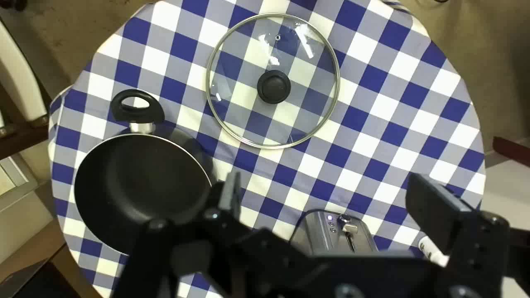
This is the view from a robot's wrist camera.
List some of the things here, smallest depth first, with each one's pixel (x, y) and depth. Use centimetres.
1. glass pot lid: [272, 81], 54.3 cm
2. silver toaster: [318, 232], 59.2 cm
3. black cooking pot: [145, 172], 63.1 cm

